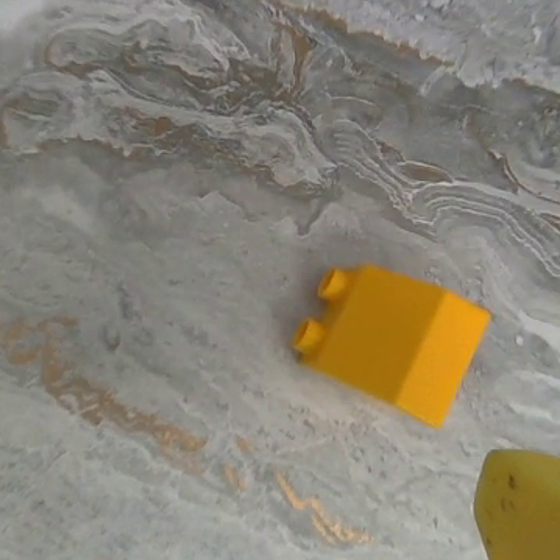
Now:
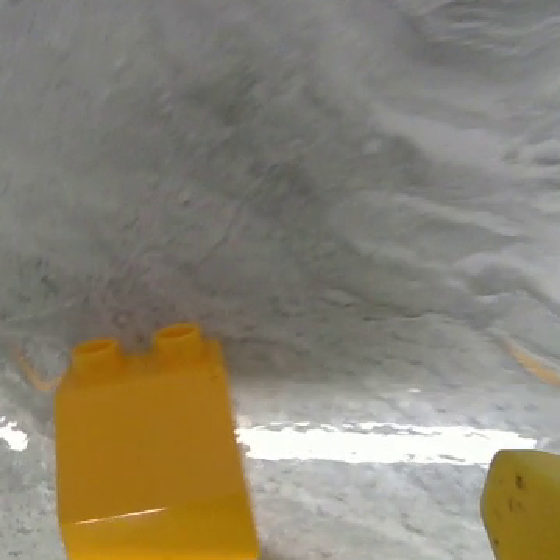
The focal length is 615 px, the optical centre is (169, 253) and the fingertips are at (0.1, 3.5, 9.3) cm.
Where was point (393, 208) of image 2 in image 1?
[535, 382]
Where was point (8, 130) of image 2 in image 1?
[289, 316]
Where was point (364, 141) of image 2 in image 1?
[514, 337]
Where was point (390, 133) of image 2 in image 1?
[530, 332]
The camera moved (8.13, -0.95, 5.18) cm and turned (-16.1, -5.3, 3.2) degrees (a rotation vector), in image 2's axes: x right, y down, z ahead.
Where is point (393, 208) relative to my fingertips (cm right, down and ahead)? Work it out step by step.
Match in image 1: (535, 382)
Lens distortion: small
Corrected for the turn = (535, 382) rotated by (16.1, 5.3, -3.2) degrees = (613, 187)
Disparity in x = 613 - 393 = 220 px
Pixels from centre = 613 - 169 = 444 px
Depth = (focal length × move right - pixels from centre × move ahead) / disparity = (615 × 8.13 - 444 × 5.18) / 220 = (4999.95 - 2299.92) / 220 = 2700.03 / 220 = 12.3 cm
Right of the camera = (x - centre x) × depth / focal length = (393 - 169) × 12.3 / 615 = 4.5 cm
Down from the camera = (y - centre y) × depth / focal length = (208 - 253) × 12.3 / 615 = -0.9 cm
Offset = (right, down, depth) - fingertips = (4.5, -0.9, 12.3) - (0.1, 3.5, 9.3) = (4.4, -4.4, 3.0) cm
Between the fingers? no
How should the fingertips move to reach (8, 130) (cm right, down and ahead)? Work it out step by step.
Match in image 1: (289, 316)
Lens distortion: small
Corrected for the turn = (289, 316) rotated by (16.1, 5.3, -3.2) degrees = (350, 132)
Disparity in x = 350 - 8 = 342 px
Pixels from centre = 350 - 169 = 181 px
Depth = (focal length × move right - pixels from centre × move ahead) / disparity = (615 × 8.13 - 181 × 5.18) / 342 = (4999.95 - 937.58) / 342 = 4062.37 / 342 = 11.9 cm
Right of the camera = (x - centre x) × depth / focal length = (8 - 169) × 11.9 / 615 = -3.1 cm
Down from the camera = (y - centre y) × depth / focal length = (130 - 253) × 11.9 / 615 = -2.4 cm
Offset = (right, down, depth) - fingertips = (-3.1, -2.4, 11.9) - (0.1, 3.5, 9.3) = (-3.2, -5.9, 2.6) cm
Between the fingers? no
